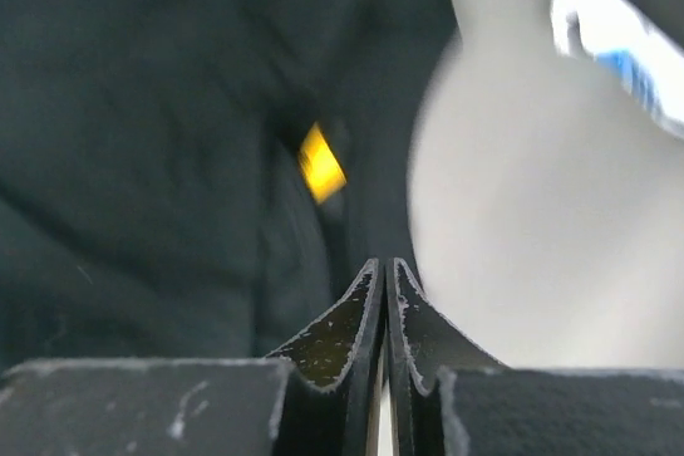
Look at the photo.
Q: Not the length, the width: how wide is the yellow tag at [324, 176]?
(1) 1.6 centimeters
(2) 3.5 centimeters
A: (1) 1.6 centimeters
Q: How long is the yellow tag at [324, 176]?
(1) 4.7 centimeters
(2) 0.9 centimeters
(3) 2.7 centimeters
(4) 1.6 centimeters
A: (3) 2.7 centimeters
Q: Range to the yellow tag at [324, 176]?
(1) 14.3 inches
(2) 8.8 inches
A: (2) 8.8 inches
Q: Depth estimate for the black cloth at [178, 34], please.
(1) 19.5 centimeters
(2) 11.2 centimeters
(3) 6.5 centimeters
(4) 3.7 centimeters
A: (1) 19.5 centimeters
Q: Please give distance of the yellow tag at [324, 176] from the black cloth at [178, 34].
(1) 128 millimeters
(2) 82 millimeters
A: (2) 82 millimeters
